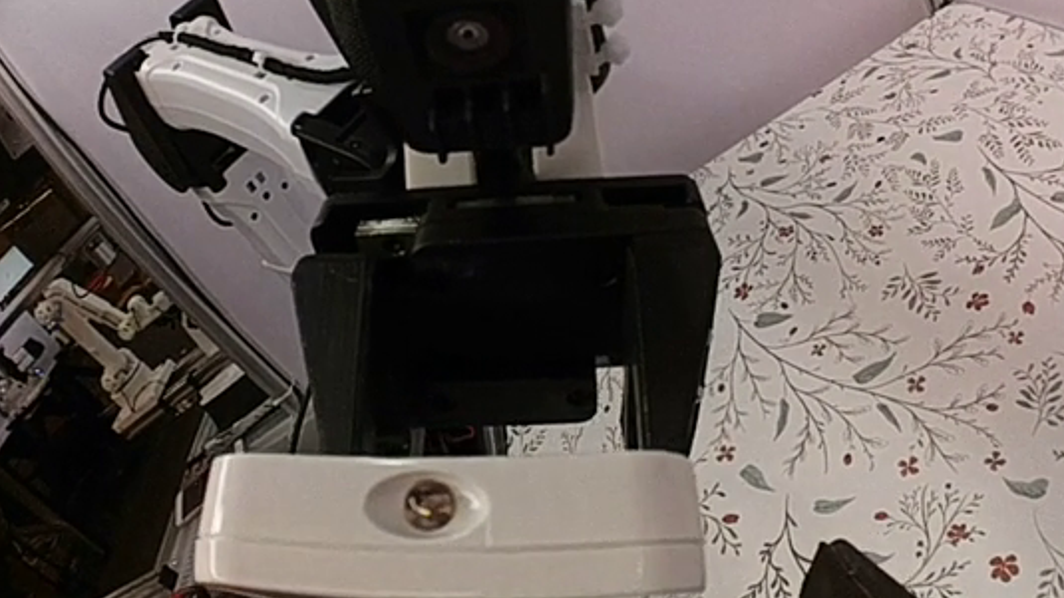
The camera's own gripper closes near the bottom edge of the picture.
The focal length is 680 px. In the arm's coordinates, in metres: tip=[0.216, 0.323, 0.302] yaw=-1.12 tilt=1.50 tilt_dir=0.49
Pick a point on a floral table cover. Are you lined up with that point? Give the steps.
Floral table cover: at (945, 372)
Where the gripper would land if it went straight down: below the picture
Error right in the picture ≈ 0.142 m
Error up in the picture ≈ 0.239 m
Picture right, in the arm's axes = (cos(yaw), sin(yaw)) = (cos(-1.12), sin(-1.12)) = (0.436, -0.900)
Picture up, in the arm's axes = (-sin(yaw), cos(yaw)) = (0.900, 0.436)
Move = error right × picture right + error up × picture up = 0.142 × (0.436, -0.900) + 0.239 × (0.900, 0.436) = (0.277, -0.024) m
Target = tip + move = (0.216, 0.323) + (0.277, -0.024) = (0.493, 0.299) m
Distance to move = √(0.277² + (-0.024)²) = 0.278 m
Lined up (within 0.02 m)? 0.278 ≥ 0.02, so no
